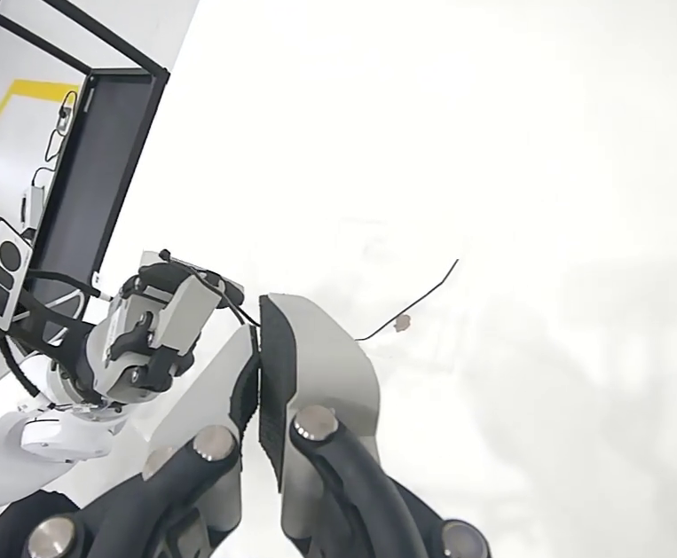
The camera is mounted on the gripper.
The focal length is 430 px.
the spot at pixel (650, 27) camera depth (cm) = 28.2
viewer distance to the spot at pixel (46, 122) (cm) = 218.1
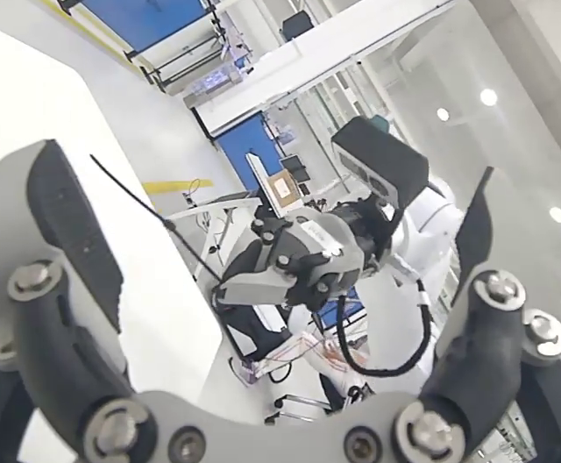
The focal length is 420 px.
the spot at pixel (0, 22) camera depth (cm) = 194.0
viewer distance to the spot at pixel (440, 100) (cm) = 548.6
